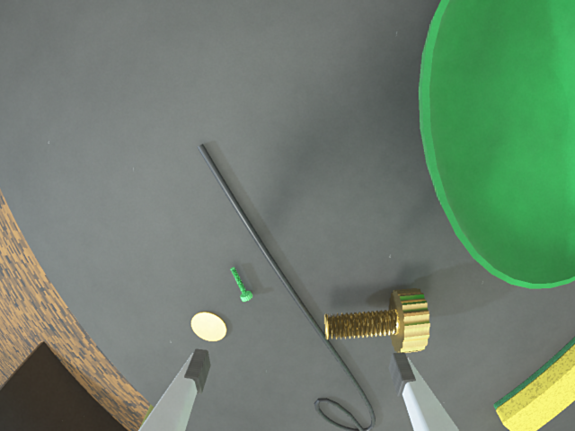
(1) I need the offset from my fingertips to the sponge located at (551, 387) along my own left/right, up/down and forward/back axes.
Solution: Right: 0.225 m, down: 0.114 m, forward: 0.042 m
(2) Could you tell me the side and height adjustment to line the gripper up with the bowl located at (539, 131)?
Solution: Right: 0.146 m, up: 0.096 m
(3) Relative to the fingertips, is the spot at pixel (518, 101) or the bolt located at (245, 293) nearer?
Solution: The bolt located at (245, 293)
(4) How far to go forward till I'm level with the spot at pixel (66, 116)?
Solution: 0.073 m
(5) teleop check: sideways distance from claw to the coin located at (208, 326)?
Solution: Left: 0.061 m
